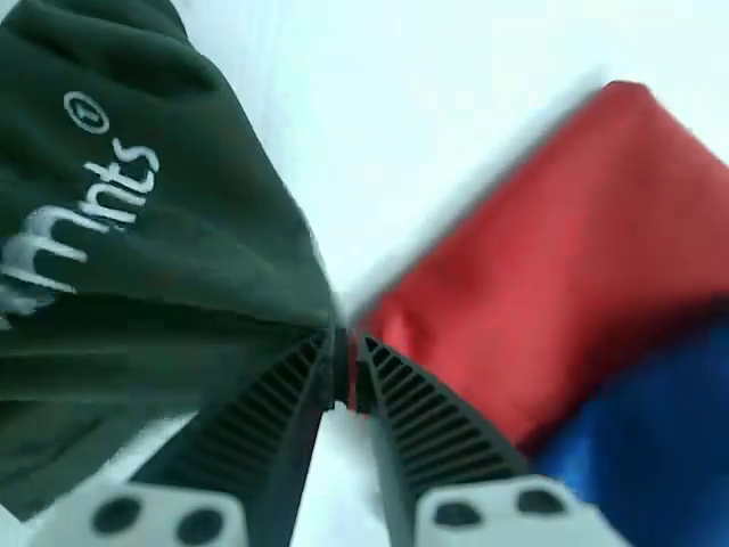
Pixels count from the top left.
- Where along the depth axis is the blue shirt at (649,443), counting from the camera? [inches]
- 6.5 inches
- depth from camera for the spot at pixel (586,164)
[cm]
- 16.5 centimeters
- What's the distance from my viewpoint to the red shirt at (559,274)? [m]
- 0.166 meters
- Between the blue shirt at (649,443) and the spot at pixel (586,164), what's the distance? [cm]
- 9.2 centimeters
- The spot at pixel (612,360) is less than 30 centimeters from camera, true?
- yes
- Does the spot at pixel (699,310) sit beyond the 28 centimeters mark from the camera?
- no
